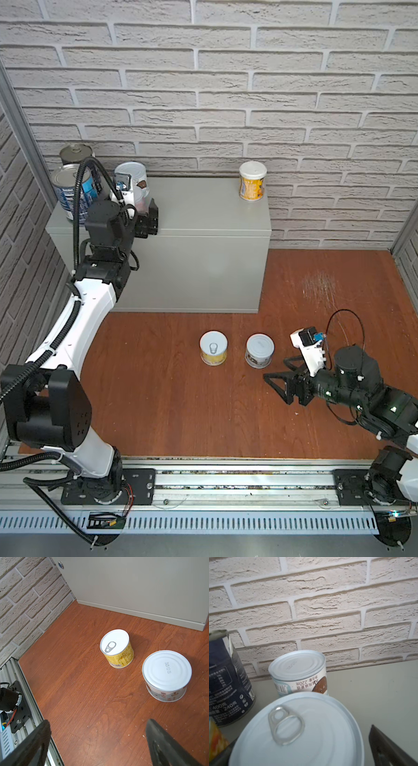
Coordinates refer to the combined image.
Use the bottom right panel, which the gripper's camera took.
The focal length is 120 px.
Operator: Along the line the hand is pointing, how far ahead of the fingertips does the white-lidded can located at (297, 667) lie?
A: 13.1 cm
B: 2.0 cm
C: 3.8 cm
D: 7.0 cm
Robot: D
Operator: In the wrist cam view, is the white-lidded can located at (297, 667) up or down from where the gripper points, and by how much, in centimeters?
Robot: Up 2.0 cm.
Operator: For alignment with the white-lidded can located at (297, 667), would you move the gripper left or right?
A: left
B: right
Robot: A
